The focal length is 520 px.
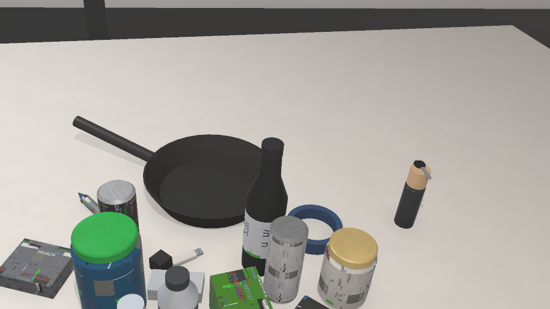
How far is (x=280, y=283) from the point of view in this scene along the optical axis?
0.733m

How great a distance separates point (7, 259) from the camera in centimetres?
75.0

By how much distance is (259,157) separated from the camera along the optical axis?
99.4cm

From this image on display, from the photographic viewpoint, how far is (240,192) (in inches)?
37.47

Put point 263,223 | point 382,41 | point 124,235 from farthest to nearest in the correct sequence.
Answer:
1. point 382,41
2. point 263,223
3. point 124,235

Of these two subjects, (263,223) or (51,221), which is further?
(51,221)

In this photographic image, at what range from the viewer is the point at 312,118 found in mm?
1187

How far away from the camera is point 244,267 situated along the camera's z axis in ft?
2.652

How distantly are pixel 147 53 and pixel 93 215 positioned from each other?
794mm

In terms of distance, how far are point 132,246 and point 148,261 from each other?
0.175 meters

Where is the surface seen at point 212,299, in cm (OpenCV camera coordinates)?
(-8.6, 19.9, 71.2)

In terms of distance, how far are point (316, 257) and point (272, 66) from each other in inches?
26.57

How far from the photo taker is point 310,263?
32.79 inches

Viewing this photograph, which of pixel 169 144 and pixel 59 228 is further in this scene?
pixel 169 144

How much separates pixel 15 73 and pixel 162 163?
525 mm

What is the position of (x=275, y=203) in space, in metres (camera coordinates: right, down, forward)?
(0.001, 0.069, 0.721)

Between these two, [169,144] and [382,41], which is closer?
[169,144]

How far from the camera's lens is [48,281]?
726mm

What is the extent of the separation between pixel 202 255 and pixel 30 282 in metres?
0.248

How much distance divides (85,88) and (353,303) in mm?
805

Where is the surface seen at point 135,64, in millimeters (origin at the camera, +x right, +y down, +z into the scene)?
(-354, -229, 1319)

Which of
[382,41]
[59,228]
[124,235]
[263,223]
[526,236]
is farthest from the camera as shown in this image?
[382,41]

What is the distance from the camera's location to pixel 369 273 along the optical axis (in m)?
0.722
